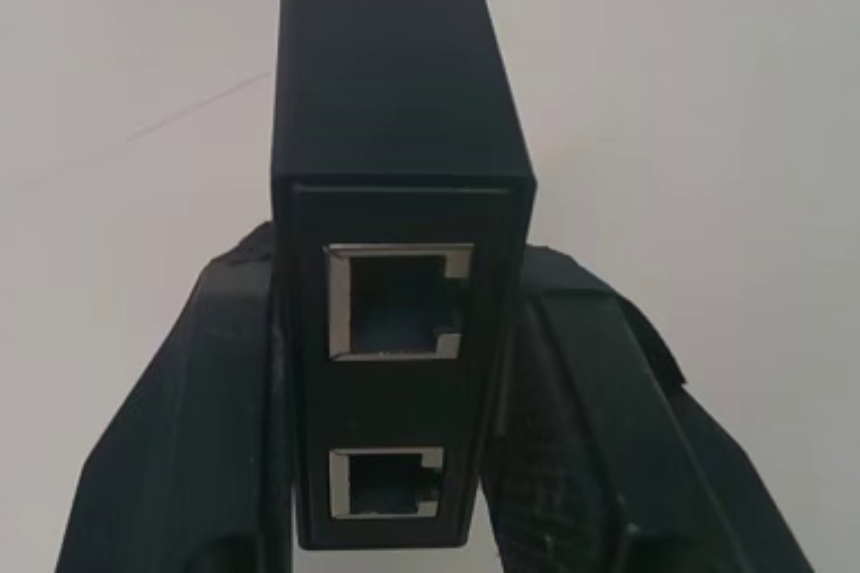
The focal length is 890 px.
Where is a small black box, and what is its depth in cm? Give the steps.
Pixel: (389, 201)
Opposite edges: (274, 225), (529, 225)
Apparent span = 529 - 274 = 255 px
Actual span: about 2.0 cm
Distance = focal length * actual span / apparent span = 890 * 2.0 / 255 = 7.0 cm
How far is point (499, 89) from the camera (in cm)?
7.6
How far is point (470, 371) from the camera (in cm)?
7.8
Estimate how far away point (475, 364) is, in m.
0.078
